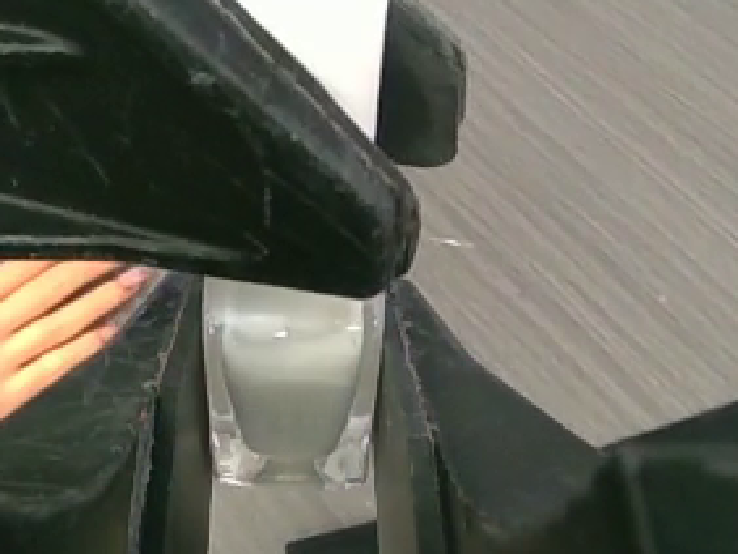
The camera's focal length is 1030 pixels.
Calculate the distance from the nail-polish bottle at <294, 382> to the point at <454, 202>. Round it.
The distance is about 45 centimetres.
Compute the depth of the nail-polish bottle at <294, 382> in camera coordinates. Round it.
It's about 12 centimetres away.
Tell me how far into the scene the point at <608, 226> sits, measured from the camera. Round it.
Roughly 56 centimetres from the viewpoint.
